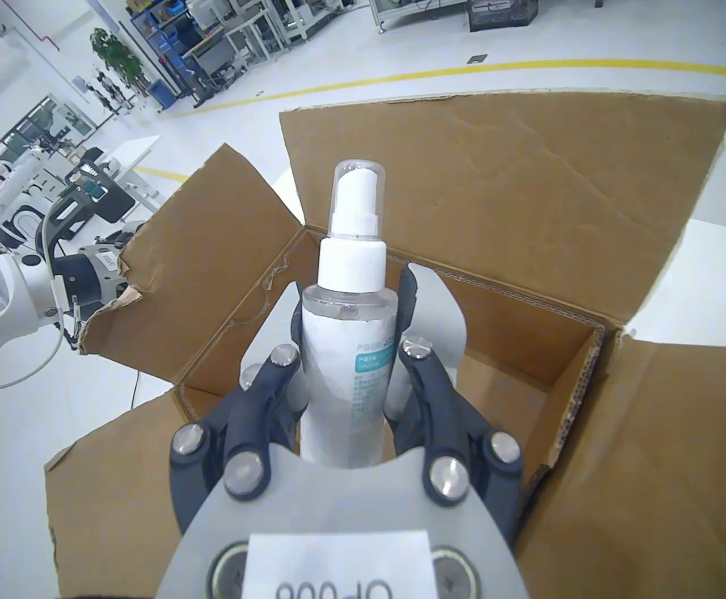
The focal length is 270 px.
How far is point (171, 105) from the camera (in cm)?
486.6
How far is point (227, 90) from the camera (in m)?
4.263
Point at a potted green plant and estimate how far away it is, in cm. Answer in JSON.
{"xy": [106, 46], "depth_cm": 397.2}
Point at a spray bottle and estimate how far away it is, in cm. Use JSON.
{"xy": [349, 312], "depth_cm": 9.8}
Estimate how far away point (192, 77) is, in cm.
425.9
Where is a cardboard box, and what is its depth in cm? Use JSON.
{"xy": [551, 209], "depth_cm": 14.6}
